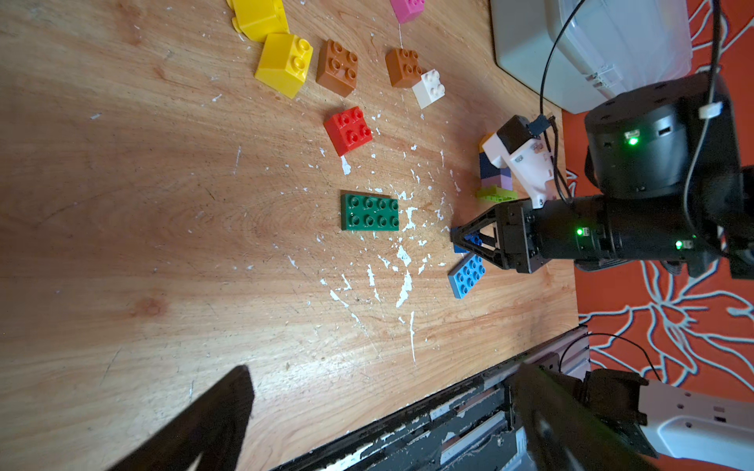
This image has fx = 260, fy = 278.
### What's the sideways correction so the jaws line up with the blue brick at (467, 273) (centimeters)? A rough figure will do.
11 cm to the right, roughly.

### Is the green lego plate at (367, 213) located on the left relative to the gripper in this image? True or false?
True

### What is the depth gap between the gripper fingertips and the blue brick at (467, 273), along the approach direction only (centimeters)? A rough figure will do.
22 cm from the fingertips.

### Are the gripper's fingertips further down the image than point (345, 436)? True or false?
False.

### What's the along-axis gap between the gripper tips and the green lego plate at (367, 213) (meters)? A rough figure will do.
Estimated 0.17 m.

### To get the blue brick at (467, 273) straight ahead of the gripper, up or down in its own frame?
It's down in the gripper's frame.

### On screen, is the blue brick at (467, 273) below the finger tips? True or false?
False.

